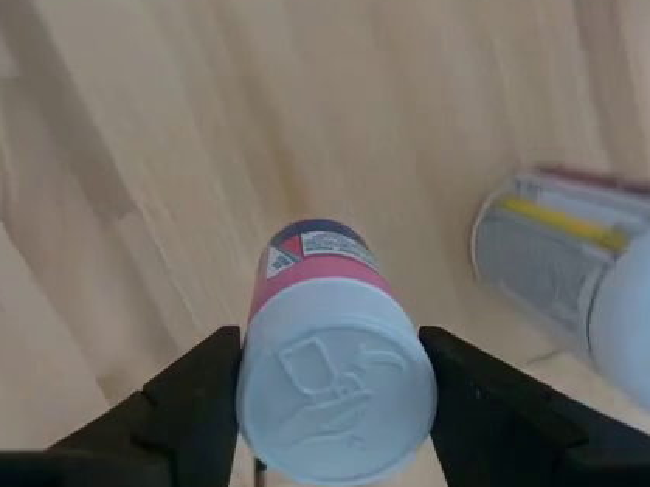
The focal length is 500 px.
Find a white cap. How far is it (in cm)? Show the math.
Pixel: (338, 380)
Edges: (336, 278), (336, 486)
Apparent size = 486 - 278 = 208 px
Real size ≈ 4.0 cm
Depth = focal length * real size / apparent size = 500 * 4.0 / 208 = 9.6 cm
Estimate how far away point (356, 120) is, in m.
0.21
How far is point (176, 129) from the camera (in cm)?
20.4
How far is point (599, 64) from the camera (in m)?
0.25
